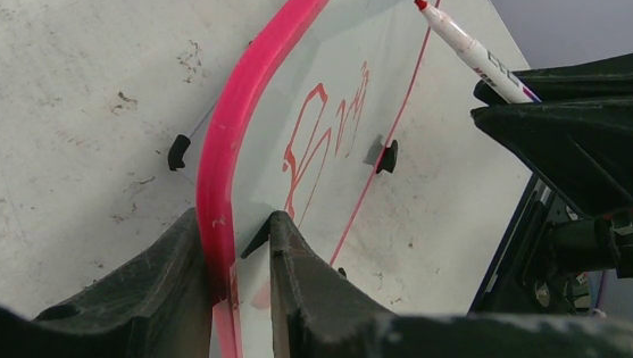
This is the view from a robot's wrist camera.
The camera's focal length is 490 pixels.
Of the point at [526, 268] and the point at [141, 141], the shallower in depth is the point at [141, 141].
The nearer to the camera, of the point at [610, 309] and the point at [24, 35], is the point at [24, 35].
The camera is separated from the point at [593, 216] by 26 cm.
The distance from the camera to the point at [525, 292] is 58 cm.
From the viewpoint of this photo, the point at [2, 138] is 27 cm away.
